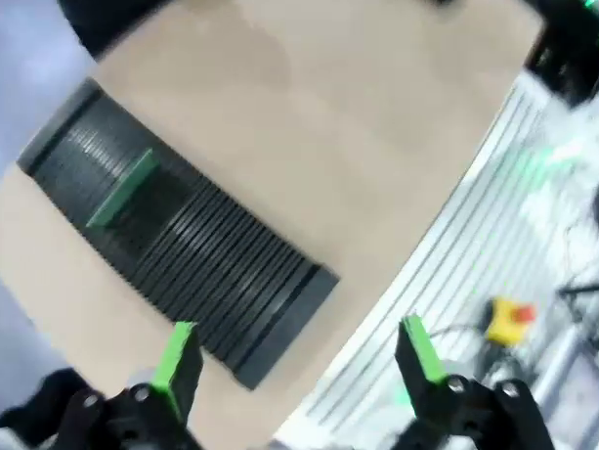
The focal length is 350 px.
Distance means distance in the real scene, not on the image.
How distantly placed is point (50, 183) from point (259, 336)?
379 mm

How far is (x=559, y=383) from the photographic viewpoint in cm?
54.3

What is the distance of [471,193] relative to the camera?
67.7 cm

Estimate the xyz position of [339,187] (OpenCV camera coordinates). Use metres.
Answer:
(0.056, -0.053, 0.496)

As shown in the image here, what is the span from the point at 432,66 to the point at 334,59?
181 millimetres

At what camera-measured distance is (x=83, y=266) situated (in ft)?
1.412

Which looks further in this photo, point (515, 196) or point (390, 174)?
point (515, 196)

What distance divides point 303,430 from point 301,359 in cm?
22.7

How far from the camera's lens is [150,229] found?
439 millimetres

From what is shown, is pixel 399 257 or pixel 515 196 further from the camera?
pixel 515 196

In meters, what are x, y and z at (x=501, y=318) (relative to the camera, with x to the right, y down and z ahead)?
(0.373, 0.171, 0.566)

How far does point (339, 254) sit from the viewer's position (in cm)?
47.6

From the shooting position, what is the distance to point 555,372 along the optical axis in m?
0.552

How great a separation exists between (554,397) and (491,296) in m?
0.275

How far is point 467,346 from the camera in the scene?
60.8cm

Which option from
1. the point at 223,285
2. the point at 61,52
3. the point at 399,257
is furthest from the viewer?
the point at 61,52

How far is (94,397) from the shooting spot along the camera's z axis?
0.294 ft

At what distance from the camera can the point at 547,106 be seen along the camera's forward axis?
29.43 inches

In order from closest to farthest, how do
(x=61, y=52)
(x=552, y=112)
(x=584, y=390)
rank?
(x=584, y=390) → (x=552, y=112) → (x=61, y=52)

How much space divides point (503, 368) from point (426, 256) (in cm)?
28.5

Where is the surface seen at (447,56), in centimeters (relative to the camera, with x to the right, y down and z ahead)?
(27.5, -31.5, 57.2)

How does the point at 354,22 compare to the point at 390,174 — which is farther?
the point at 354,22

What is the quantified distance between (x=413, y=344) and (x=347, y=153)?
42.0 centimetres
